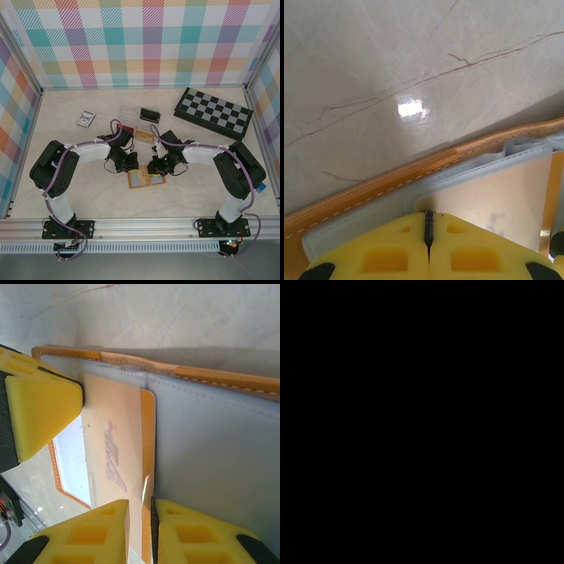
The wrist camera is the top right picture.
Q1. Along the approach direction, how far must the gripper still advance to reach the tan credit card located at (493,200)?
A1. 1.0 centimeters

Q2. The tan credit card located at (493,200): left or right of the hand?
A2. right

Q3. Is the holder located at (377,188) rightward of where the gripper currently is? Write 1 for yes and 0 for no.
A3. 0

